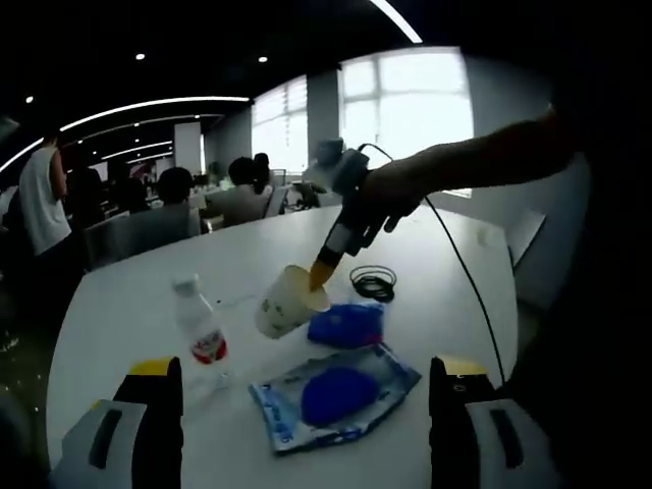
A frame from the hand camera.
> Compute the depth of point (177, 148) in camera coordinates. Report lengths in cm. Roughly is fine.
It's roughly 389 cm from the lens.
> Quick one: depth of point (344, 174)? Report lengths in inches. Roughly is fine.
The depth is 9 in.
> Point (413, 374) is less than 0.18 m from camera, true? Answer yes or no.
No.
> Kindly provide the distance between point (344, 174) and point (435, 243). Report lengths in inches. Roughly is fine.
They're about 24 in apart.
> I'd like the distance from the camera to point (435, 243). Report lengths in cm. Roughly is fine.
It's roughly 68 cm from the lens.
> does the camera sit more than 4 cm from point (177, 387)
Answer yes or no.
Yes.
